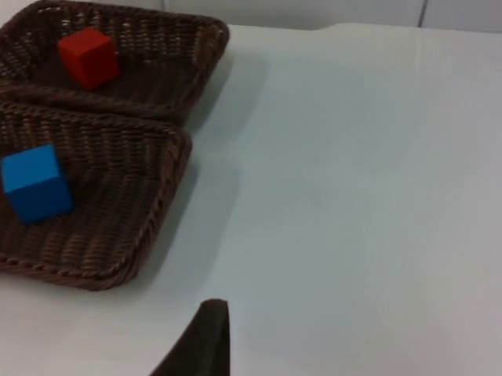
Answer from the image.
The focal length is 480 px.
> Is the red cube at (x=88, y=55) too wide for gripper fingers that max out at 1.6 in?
Yes.
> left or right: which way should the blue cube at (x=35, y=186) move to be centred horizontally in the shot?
right
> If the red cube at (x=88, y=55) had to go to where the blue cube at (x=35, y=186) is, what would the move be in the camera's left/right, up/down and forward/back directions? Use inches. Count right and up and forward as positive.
(-0.3, -6.4, -4.9)
